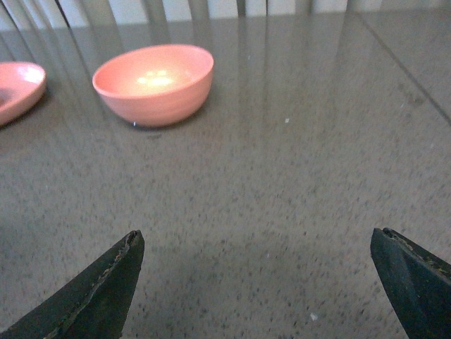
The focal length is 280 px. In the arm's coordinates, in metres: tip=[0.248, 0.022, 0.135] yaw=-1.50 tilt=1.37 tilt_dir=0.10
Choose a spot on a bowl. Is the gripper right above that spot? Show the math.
Bowl: pixel (154, 82)
Going straight down, the gripper lands at: (254, 330)
Gap right in the picture ≈ -0.113 m
Gap up in the picture ≈ 0.296 m
Picture right, in the arm's axes = (cos(yaw), sin(yaw)) = (cos(-1.50), sin(-1.50)) = (0.071, -0.997)
Picture up, in the arm's axes = (-sin(yaw), cos(yaw)) = (0.997, 0.071)
Move = gap right × picture right + gap up × picture up = -0.113 × (0.071, -0.997) + 0.296 × (0.997, 0.071) = (0.287, 0.134) m
Goal = tip + move = (0.248, 0.022) + (0.287, 0.134) = (0.535, 0.156) m
Distance to move = √(0.287² + 0.134²) = 0.317 m
Lined up (within 0.02 m)? 0.317 ≥ 0.02, so no
